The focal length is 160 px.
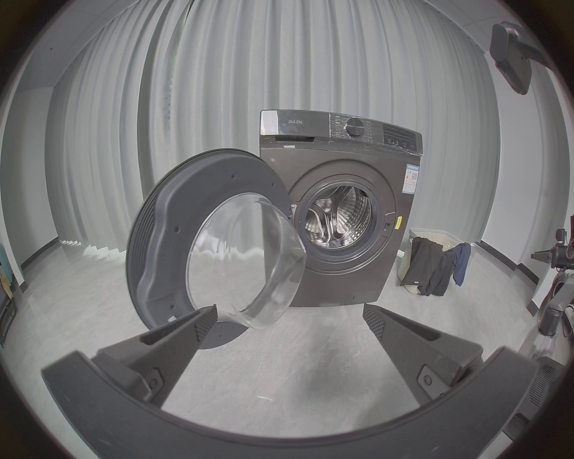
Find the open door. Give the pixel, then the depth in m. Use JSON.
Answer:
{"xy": [204, 240], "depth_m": 0.226}

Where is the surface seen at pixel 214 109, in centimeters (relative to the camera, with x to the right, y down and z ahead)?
(-46.9, -77.5, 79.6)

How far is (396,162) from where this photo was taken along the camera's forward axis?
45.0 cm

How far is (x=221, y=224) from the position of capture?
0.819 feet

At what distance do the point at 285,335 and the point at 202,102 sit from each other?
1398 mm

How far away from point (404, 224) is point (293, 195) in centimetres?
47.3

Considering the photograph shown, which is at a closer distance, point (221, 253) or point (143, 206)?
point (143, 206)

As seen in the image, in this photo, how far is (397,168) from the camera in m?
0.459

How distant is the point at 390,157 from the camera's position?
445 millimetres

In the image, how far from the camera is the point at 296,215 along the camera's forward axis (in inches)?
21.59

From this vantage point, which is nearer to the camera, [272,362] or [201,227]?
[201,227]

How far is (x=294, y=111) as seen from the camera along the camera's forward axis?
40.5 centimetres

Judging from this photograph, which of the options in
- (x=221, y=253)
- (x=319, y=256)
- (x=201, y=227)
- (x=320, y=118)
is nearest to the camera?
(x=201, y=227)

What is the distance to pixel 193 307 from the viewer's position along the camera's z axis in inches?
8.98

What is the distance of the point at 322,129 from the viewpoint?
41.8cm

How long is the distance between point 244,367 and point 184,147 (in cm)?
126.3

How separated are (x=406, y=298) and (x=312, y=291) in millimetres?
619

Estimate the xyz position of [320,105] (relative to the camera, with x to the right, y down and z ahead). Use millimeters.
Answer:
(214, -778, 806)

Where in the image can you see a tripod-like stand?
(560, 280)
